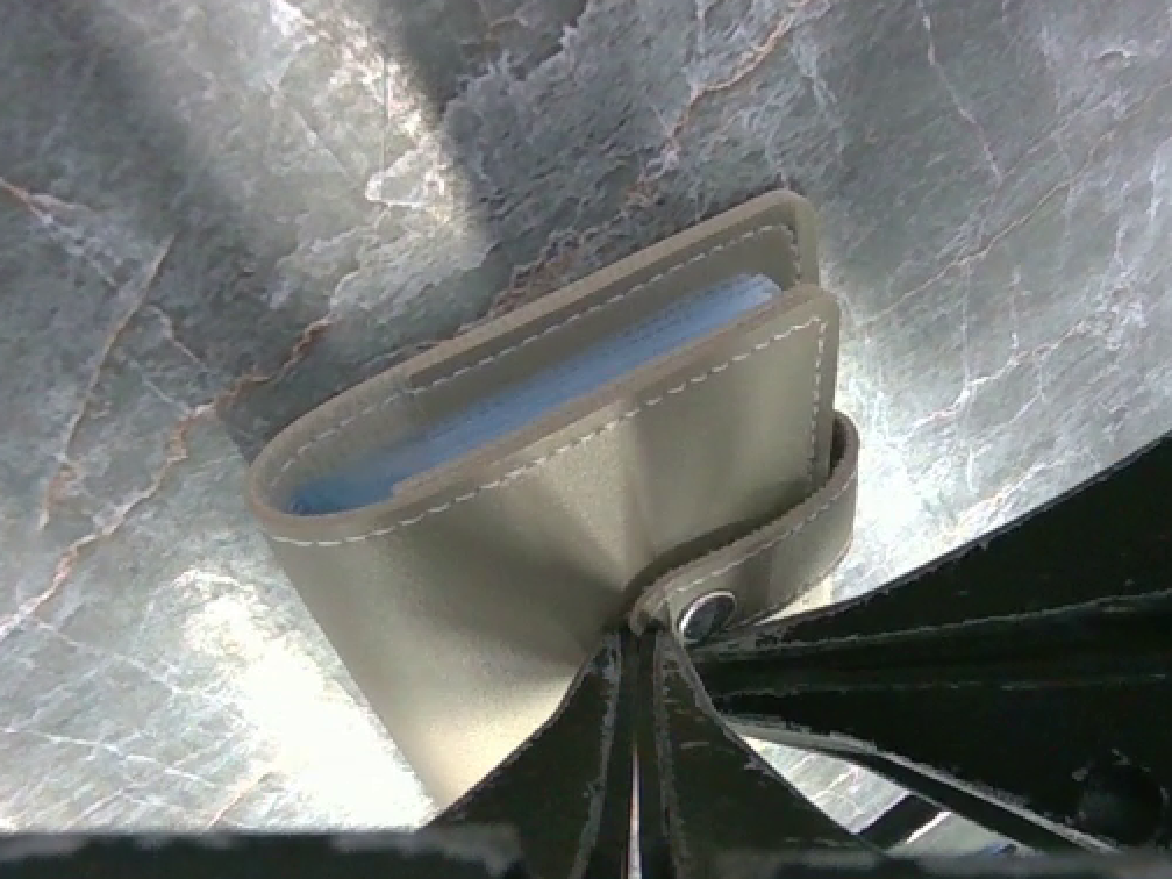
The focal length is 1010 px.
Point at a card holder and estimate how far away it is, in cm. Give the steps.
Location: (582, 475)
Edge pixels: (328, 637), (838, 338)
Span in the image = √((838 − 328)² + (637 − 338)²) = 591 px
Physical span ≈ 7.4 cm
Distance from the camera = focal length × physical span / span in the image = 1010 × 7.4 / 591 = 12.6 cm
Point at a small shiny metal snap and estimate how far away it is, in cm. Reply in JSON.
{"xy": [705, 615], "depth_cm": 14.8}
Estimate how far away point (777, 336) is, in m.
0.121
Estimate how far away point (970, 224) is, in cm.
15.7
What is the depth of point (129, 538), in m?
0.116
